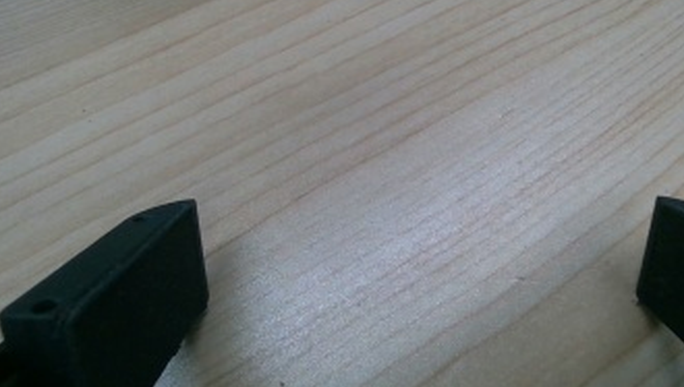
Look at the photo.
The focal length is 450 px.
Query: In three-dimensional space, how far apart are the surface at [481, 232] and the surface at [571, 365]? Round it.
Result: 1 inch
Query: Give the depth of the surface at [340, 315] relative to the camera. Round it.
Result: I'd estimate 3 inches.
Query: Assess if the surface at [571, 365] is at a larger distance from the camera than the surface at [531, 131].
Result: no
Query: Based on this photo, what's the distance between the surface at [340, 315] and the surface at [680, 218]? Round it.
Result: Roughly 2 inches in a straight line.
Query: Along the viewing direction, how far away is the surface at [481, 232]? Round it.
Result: 4 inches, roughly.
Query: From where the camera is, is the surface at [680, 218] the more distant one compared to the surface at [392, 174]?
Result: no
